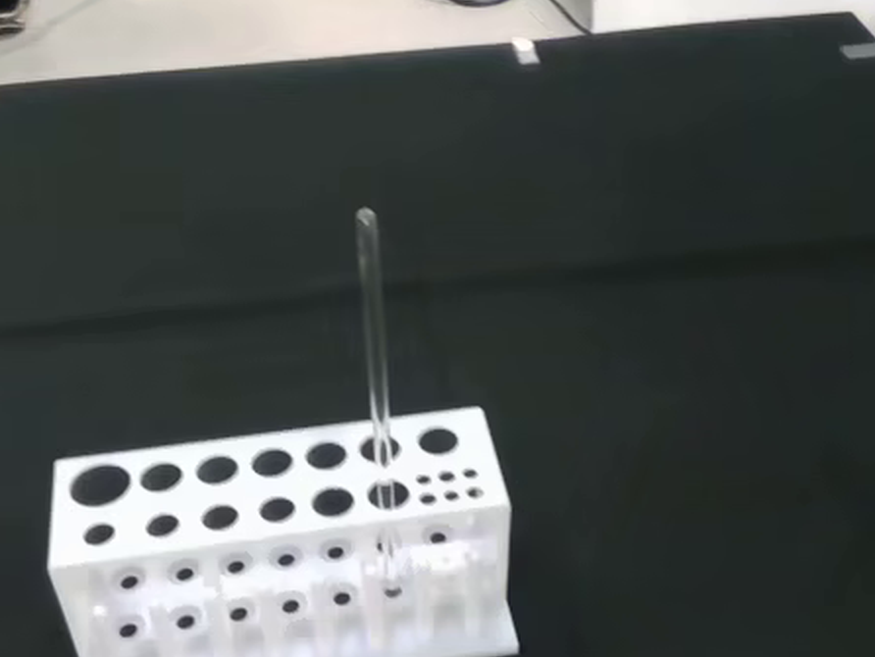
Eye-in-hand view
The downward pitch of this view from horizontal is 41°.
